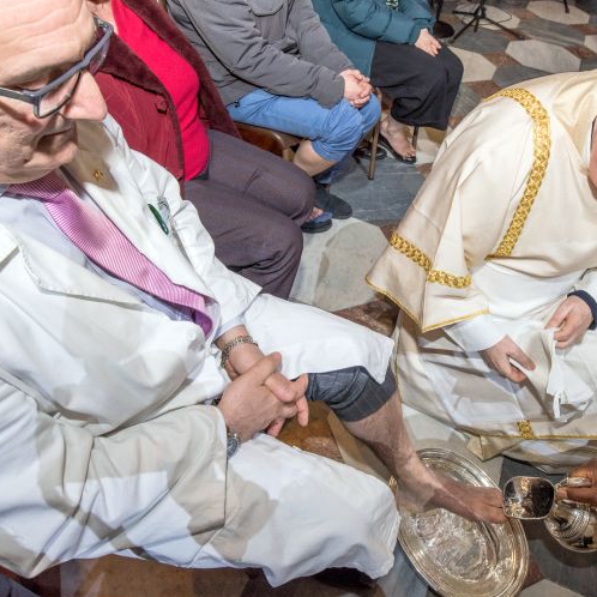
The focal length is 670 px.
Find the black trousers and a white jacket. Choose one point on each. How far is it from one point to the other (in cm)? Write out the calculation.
Black trousers: pixel (253, 211), depth: about 122.5 cm
White jacket: pixel (52, 373), depth: about 72.6 cm
Gap in the image plane: about 25.3 cm
Depth gap = 122.5 - 72.6 = 49.9 cm
Straight-line distance = sqrt(gap in the image plane^2 + depth gap^2) = sqrt(25.3^2 + 49.9^2) = 55.9 cm
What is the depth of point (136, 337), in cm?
78.0
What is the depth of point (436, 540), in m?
1.098
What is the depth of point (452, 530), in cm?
110.8
